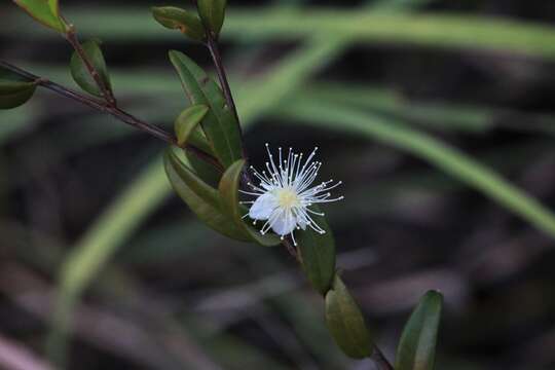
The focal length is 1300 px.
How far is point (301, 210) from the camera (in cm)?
23.7
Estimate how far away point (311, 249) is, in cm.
22.1
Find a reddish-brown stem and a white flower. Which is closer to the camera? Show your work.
Reddish-brown stem: pixel (89, 66), depth ≈ 21.6 cm
White flower: pixel (289, 194), depth ≈ 24.0 cm
Compare the depths: 21.6 < 24.0
Answer: reddish-brown stem
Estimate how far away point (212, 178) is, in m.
0.227
